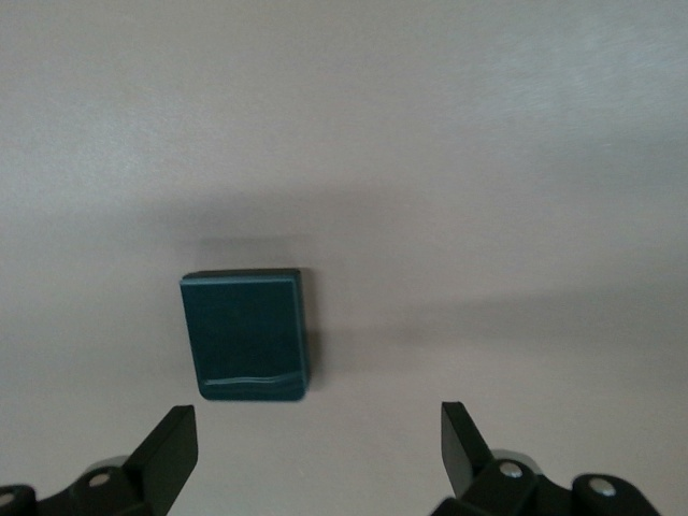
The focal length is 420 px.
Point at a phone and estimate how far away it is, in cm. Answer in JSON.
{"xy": [247, 337], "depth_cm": 24.3}
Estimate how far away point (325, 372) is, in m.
0.264
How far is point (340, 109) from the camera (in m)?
0.222
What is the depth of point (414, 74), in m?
0.214
